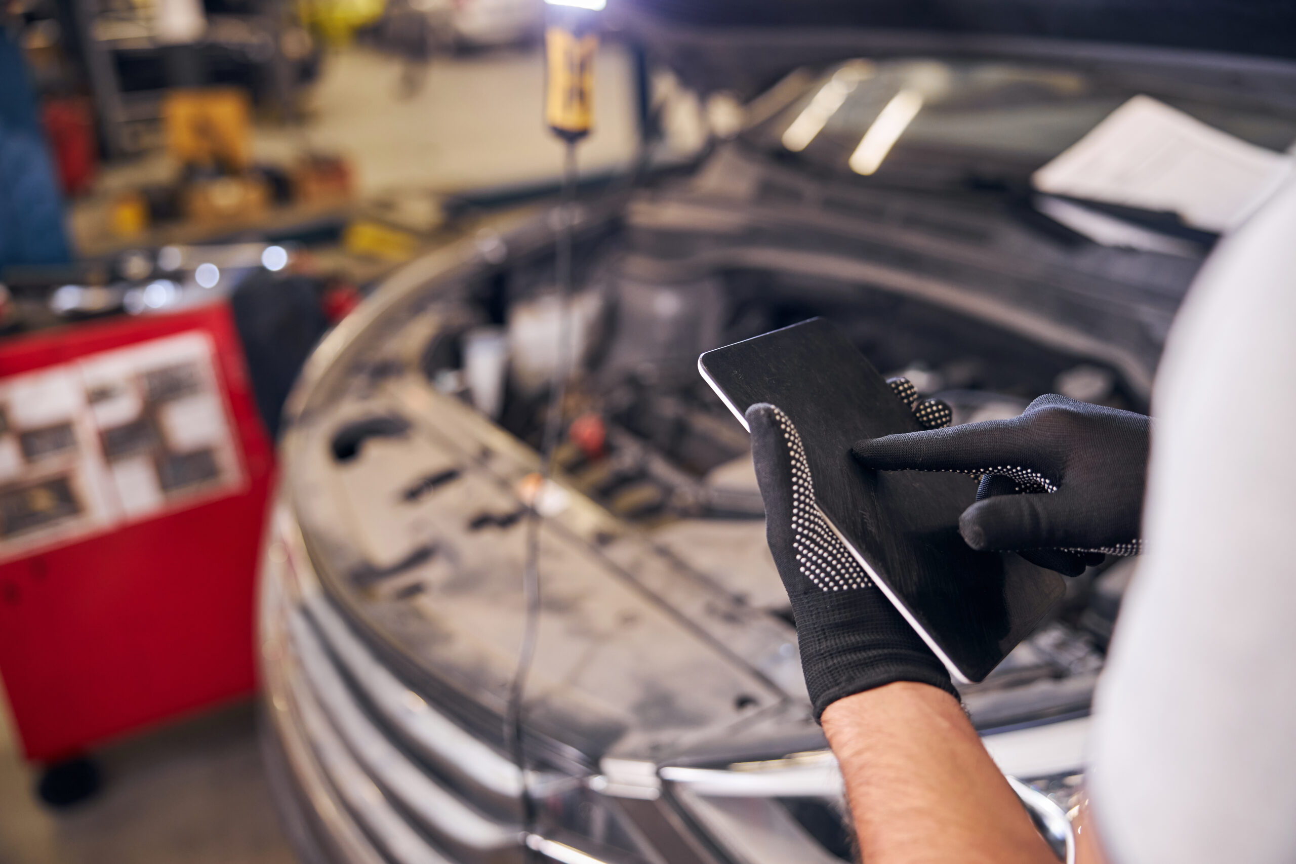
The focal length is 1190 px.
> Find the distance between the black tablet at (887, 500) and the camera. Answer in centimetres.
63.9
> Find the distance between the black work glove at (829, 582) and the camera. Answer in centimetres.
61.6
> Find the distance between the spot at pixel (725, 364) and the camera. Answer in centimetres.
63.5
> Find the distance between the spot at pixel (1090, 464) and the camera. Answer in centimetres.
59.4
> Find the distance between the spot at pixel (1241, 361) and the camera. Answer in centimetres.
44.9
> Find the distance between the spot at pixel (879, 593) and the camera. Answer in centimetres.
62.0
